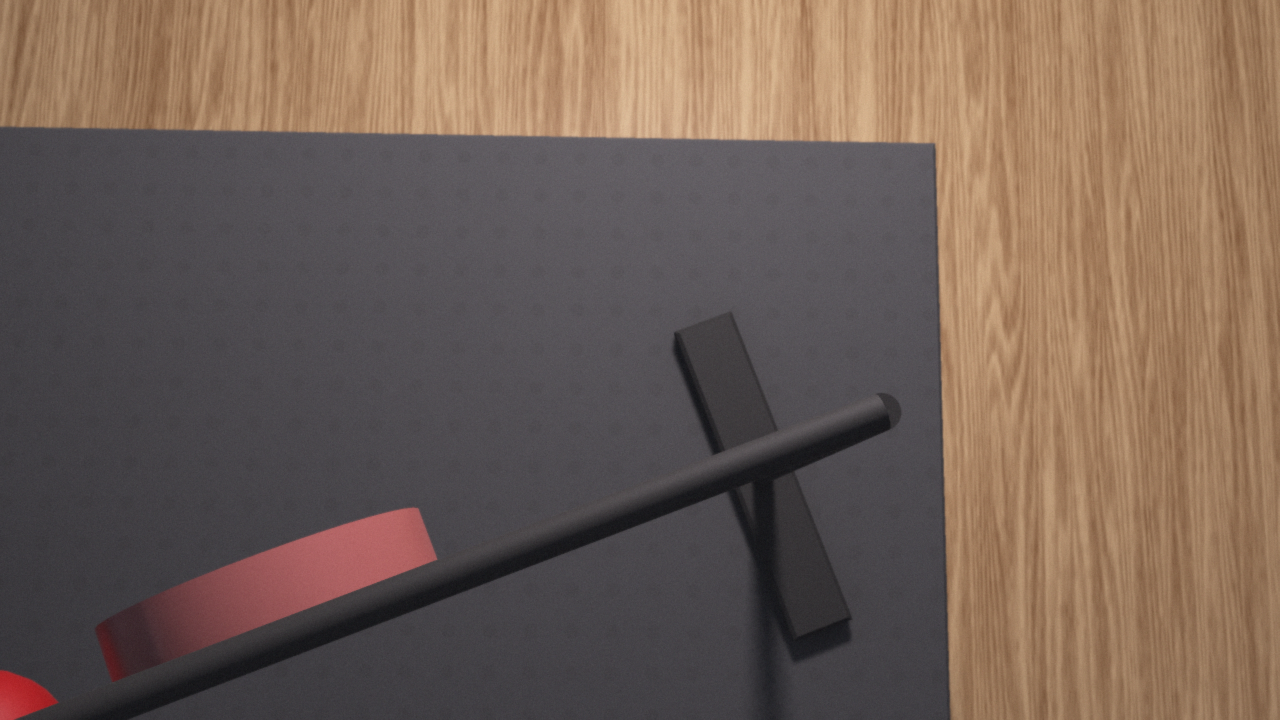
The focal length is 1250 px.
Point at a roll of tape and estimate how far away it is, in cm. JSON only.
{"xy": [263, 590], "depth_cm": 33.7}
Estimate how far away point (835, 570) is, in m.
0.61
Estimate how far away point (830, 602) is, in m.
0.60
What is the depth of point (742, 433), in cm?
60.8
